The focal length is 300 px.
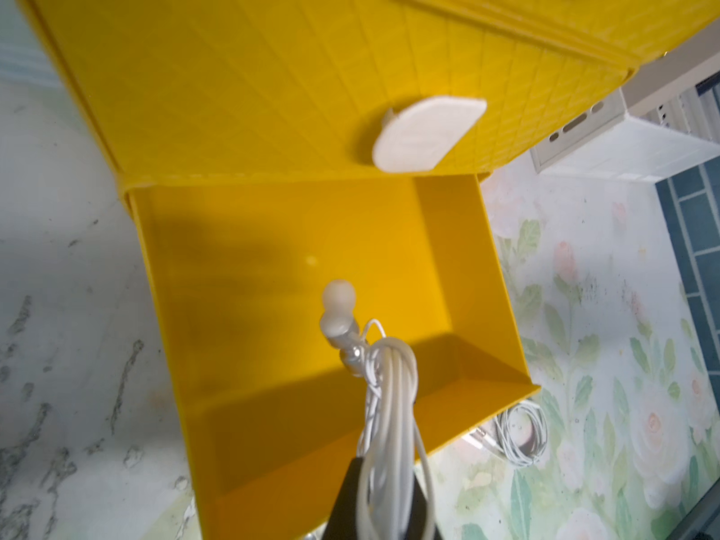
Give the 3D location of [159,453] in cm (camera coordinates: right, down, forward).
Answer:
(-9.7, 8.4, 14.9)

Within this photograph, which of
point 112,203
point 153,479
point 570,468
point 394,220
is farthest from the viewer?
point 570,468

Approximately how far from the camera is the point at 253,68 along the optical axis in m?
0.074

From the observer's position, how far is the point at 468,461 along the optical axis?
21.7 centimetres

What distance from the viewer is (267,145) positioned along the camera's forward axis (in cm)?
10.1

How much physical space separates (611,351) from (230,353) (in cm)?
40.4

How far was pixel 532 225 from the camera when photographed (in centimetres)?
31.6

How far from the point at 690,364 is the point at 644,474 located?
8.64 inches

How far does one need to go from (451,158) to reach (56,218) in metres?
0.191

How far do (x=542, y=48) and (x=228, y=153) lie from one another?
100mm

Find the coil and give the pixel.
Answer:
(391, 397)

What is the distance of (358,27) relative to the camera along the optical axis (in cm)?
6.9

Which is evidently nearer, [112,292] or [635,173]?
[112,292]

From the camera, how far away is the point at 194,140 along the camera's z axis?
0.299 ft

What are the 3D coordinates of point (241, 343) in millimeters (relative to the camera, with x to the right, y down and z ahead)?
(-65, 38, 170)

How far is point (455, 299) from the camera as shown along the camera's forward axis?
22.6cm

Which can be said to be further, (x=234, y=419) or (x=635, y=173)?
(x=635, y=173)

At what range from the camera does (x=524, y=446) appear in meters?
0.243
